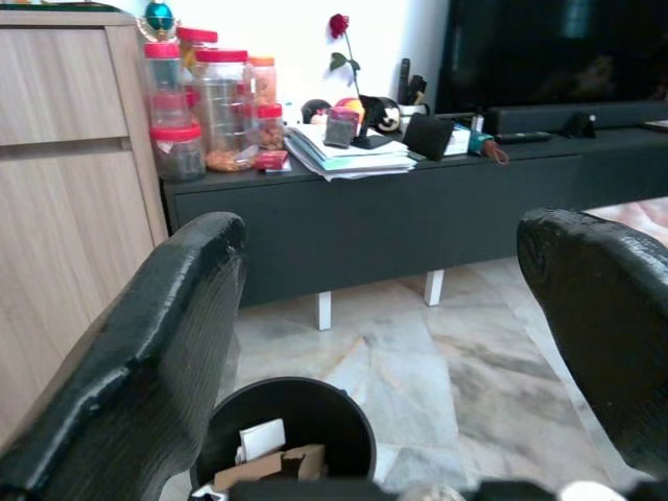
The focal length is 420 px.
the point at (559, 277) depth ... 8.5 centimeters
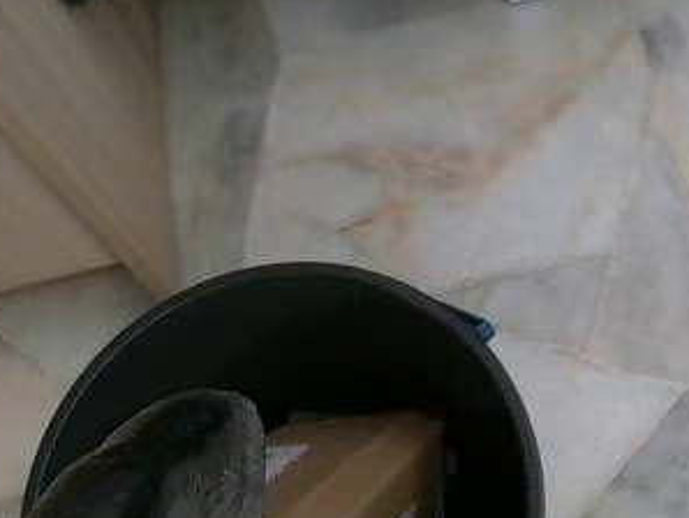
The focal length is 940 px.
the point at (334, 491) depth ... 53.1 centimeters
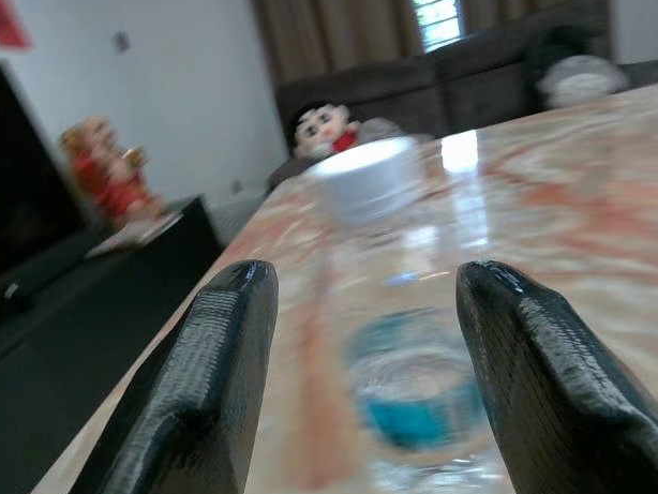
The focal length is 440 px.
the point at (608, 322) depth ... 23.2 centimeters
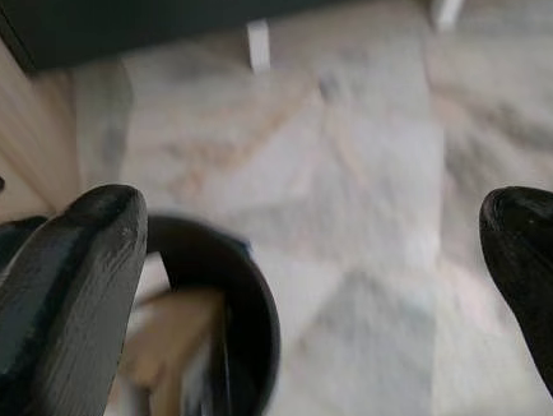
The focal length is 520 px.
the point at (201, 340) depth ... 59.9 centimeters
